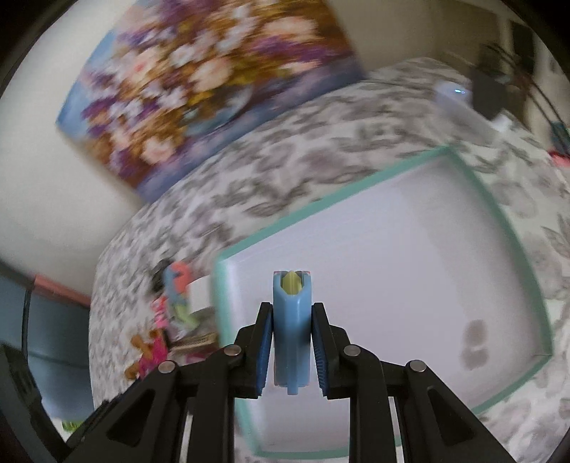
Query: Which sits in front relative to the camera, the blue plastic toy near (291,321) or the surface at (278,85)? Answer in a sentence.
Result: Depth-wise, of the blue plastic toy near (291,321) and the surface at (278,85), the nearer is the blue plastic toy near (291,321).
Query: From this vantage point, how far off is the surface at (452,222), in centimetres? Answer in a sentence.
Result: Relative to the camera, the surface at (452,222) sits at a depth of 16.5 centimeters.
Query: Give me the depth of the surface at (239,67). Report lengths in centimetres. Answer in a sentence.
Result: From the look of it, the surface at (239,67) is 27.1 centimeters from the camera.
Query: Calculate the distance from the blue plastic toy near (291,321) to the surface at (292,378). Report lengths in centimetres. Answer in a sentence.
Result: The surface at (292,378) lies at a distance from the blue plastic toy near (291,321) of about 3.4 centimeters.
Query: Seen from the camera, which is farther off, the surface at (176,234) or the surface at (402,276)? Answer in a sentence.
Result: Between the surface at (402,276) and the surface at (176,234), the one that lies farther from the camera is the surface at (176,234).
